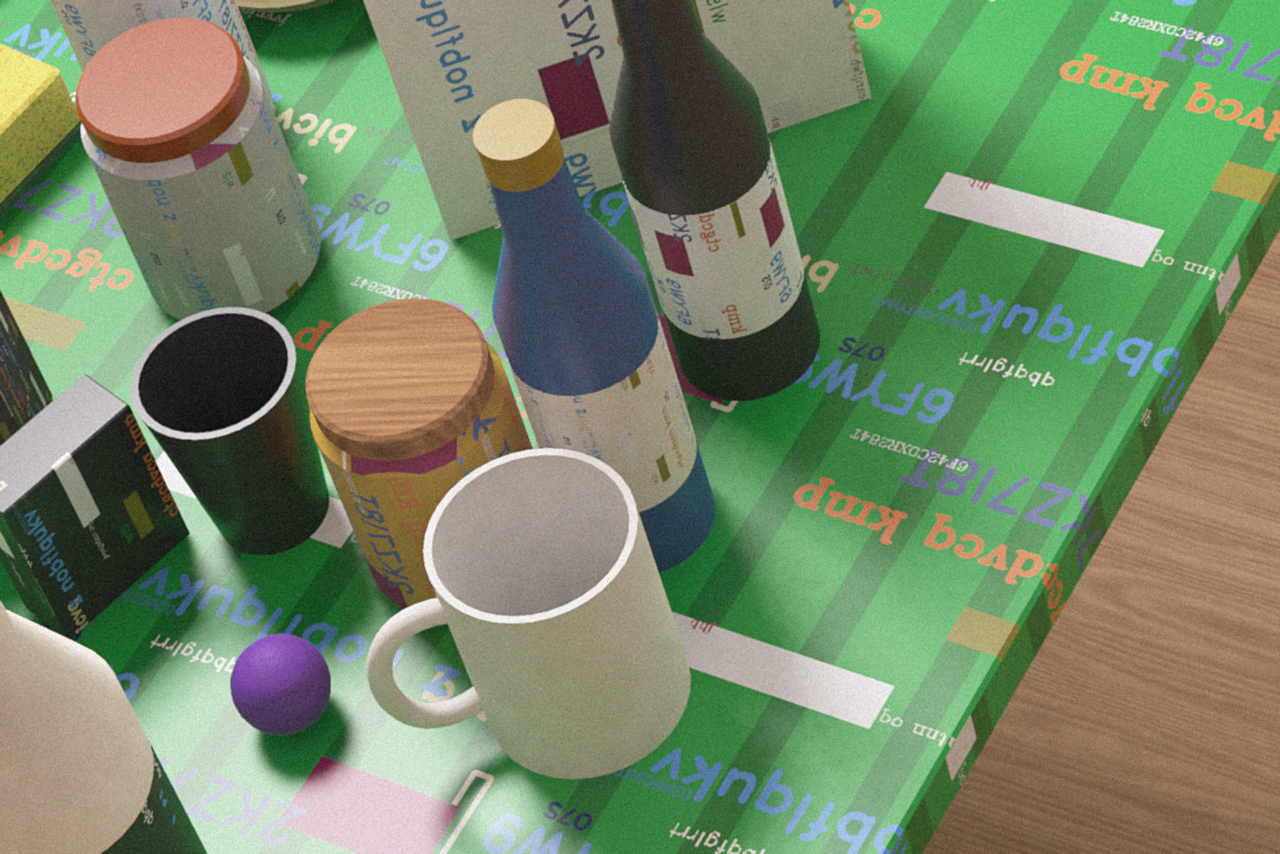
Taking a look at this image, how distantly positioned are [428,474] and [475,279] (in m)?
0.209

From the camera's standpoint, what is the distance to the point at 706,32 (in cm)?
171.2

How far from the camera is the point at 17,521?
1607 mm

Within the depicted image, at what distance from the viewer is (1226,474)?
109.74 inches

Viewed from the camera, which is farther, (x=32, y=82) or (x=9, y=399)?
(x=32, y=82)

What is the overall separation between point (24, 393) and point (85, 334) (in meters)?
0.082

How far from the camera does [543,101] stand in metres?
1.717

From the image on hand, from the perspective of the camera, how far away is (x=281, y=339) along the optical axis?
1.628 m

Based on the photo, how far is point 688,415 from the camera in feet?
5.252

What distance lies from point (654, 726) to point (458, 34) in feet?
1.019

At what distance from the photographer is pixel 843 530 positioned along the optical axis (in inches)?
63.71

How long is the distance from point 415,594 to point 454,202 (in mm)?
209

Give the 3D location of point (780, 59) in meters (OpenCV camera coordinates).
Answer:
(0.060, -0.157, 1.734)

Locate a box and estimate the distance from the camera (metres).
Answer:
(82, 507), 1.631 metres

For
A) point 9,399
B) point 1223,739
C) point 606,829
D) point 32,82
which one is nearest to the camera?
point 606,829

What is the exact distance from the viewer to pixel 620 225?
1.748m

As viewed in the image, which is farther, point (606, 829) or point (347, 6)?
point (347, 6)

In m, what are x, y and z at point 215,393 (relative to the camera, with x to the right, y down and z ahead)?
(-0.174, -0.014, 1.666)

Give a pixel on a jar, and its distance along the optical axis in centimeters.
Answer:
(196, 168), 168.0 centimeters
